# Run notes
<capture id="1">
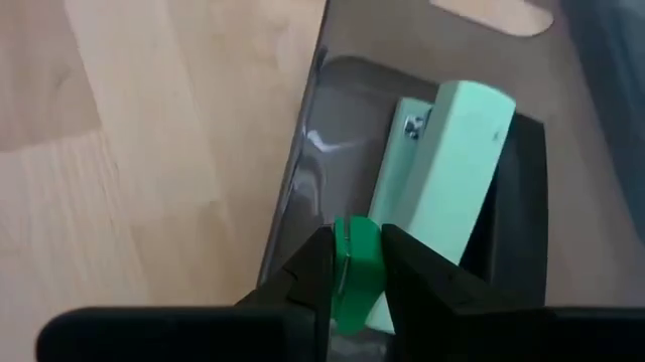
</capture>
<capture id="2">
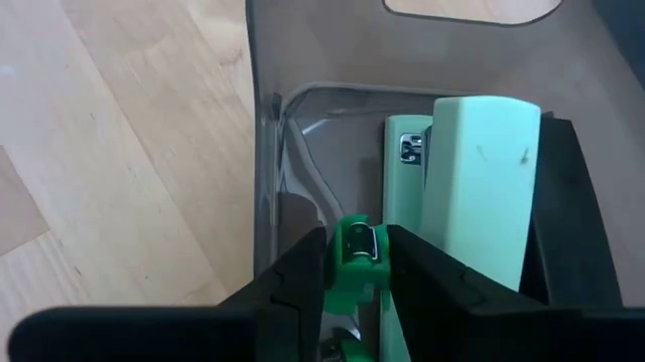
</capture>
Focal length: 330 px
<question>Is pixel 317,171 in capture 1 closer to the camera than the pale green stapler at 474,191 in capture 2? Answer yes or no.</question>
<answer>No.</answer>
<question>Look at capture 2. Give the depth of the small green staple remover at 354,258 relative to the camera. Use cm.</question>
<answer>8.9</answer>
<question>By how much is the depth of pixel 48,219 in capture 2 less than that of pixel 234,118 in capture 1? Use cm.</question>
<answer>4.1</answer>
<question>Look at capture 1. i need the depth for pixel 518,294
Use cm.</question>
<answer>13.4</answer>
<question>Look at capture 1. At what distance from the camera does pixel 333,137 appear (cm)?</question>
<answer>18.3</answer>
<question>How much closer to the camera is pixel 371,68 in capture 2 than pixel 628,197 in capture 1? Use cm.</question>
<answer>5.8</answer>
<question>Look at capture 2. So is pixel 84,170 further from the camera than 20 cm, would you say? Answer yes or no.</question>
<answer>No.</answer>
